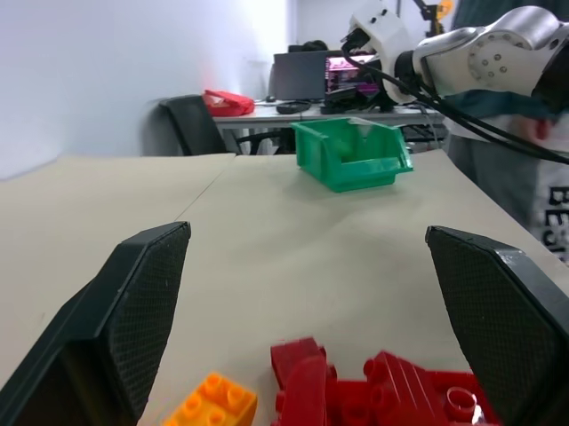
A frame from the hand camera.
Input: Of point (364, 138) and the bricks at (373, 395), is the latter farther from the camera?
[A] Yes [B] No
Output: B
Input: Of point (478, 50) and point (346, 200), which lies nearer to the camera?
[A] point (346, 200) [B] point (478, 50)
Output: B
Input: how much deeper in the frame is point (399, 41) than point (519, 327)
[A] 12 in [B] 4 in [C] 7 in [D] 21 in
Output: A
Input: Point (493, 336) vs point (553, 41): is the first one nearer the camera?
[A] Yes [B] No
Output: A
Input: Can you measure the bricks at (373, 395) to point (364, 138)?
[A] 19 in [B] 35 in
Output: A
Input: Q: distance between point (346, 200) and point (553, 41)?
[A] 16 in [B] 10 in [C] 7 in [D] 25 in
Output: B
